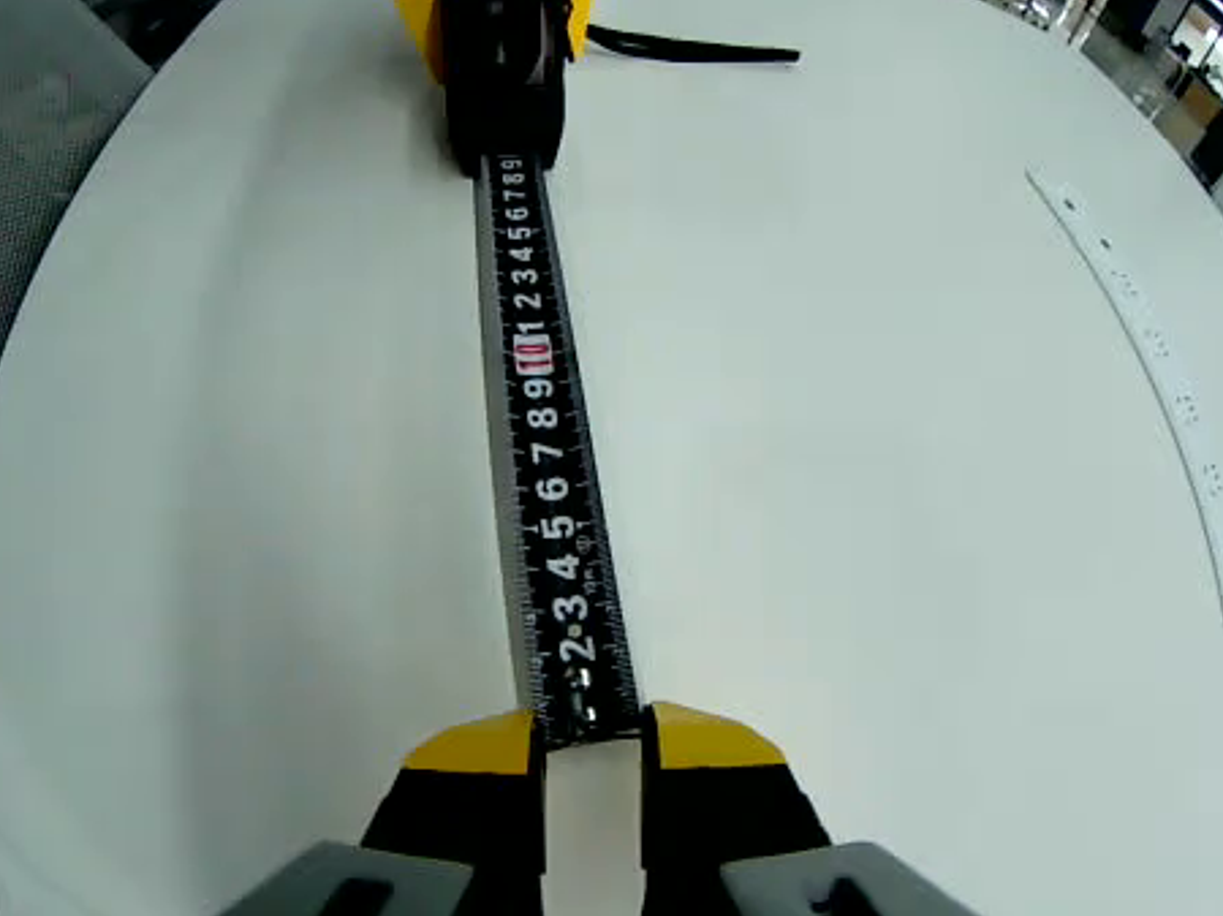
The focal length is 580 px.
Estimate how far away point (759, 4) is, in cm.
31.1
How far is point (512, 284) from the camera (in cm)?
16.8
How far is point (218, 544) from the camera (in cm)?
13.7
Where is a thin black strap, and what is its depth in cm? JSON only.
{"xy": [629, 42], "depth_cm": 25.1}
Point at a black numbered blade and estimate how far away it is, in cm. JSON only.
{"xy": [569, 631], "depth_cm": 12.7}
